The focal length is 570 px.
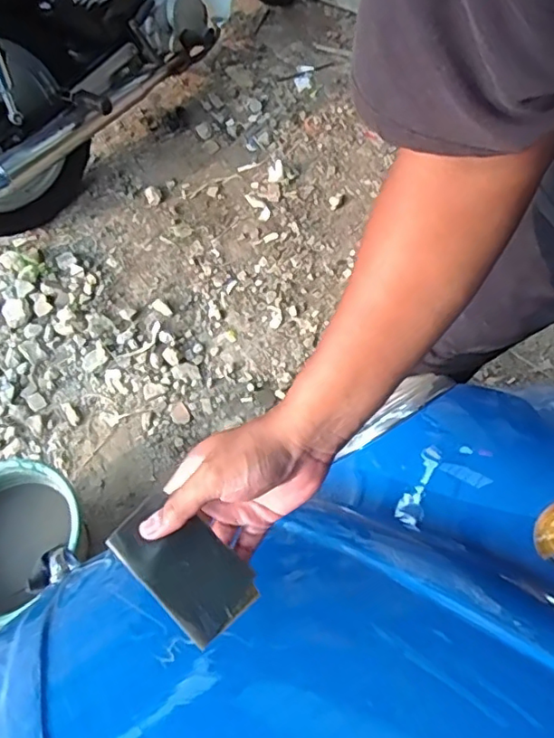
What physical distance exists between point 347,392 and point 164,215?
132.5 cm

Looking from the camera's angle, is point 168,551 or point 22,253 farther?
point 22,253

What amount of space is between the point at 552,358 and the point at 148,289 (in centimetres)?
104.9

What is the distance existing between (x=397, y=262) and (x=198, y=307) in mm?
1130

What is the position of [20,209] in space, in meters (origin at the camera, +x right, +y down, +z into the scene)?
(-0.694, -0.432, 1.536)

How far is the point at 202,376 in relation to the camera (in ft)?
4.653

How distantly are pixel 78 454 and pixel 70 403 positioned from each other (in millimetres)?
132

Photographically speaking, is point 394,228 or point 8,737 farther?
point 8,737

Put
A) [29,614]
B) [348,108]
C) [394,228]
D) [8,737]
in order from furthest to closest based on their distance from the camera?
[348,108], [29,614], [8,737], [394,228]

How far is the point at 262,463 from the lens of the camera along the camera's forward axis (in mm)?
437

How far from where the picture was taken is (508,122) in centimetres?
31.5

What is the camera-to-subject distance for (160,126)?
69.09 inches

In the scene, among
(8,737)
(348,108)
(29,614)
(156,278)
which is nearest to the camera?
(8,737)

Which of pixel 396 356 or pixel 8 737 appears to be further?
pixel 8 737

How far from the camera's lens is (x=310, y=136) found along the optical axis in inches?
67.71

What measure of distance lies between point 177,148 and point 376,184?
0.605 meters

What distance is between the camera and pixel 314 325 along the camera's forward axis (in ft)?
4.819

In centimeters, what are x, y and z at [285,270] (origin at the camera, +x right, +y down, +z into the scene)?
(2.3, -26.8, 155.1)

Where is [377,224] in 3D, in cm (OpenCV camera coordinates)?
(7.7, -11.0, 43.5)

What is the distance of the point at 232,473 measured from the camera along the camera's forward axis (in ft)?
1.434

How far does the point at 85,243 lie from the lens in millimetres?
1587

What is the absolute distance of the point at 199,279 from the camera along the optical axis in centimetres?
154.8

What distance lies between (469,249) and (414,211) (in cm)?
5.1
